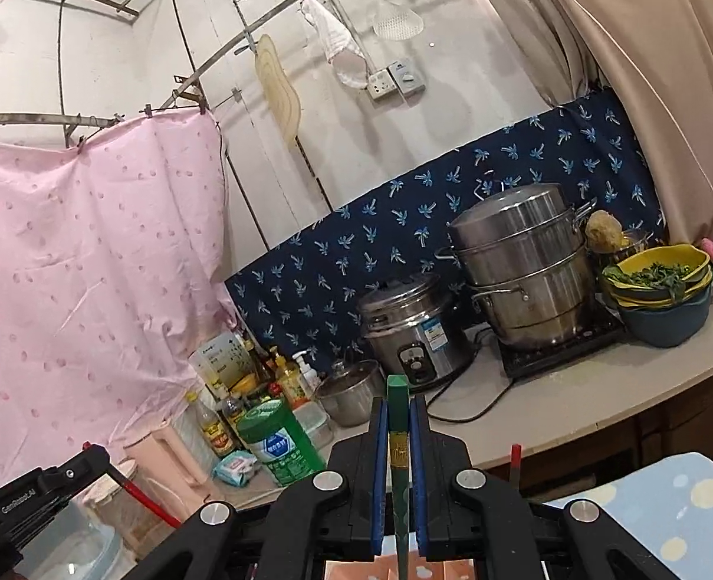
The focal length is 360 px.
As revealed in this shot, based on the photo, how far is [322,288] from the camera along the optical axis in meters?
1.21

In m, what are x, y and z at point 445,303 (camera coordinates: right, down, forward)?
(0.219, 0.033, 0.887)

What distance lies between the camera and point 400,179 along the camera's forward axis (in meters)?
1.04

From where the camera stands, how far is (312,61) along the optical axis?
1.14m

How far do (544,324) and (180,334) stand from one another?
1.03 meters

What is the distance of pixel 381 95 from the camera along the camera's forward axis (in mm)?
1071

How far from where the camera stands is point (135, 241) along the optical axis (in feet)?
3.23

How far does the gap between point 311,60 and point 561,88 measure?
0.85 metres

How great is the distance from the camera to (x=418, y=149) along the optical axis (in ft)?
3.67

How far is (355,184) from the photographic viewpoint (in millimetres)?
1198

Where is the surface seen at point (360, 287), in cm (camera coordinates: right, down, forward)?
(1.1, -0.8, 116.2)

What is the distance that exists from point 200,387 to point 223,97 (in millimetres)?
1081

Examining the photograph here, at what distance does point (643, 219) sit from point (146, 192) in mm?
1474

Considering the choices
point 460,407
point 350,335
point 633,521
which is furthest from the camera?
point 350,335

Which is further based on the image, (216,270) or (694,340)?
(216,270)

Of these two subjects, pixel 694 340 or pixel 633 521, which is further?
pixel 694 340

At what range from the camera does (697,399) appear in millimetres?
489

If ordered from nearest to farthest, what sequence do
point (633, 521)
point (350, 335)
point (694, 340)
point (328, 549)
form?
point (328, 549), point (633, 521), point (694, 340), point (350, 335)

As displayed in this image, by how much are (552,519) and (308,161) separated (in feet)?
4.21

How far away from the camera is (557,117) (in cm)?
86.3

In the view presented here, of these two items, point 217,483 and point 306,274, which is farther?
point 306,274

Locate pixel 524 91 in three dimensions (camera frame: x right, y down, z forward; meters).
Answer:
(0.524, -0.666, 0.981)

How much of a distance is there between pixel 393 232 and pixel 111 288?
843mm
